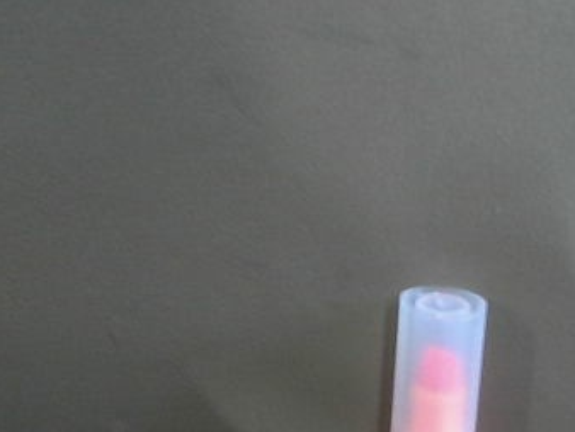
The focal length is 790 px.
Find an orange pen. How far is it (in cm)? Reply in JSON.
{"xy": [439, 320], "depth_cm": 14.0}
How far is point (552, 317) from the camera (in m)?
0.150
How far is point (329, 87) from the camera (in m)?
0.145
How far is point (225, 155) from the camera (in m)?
0.148
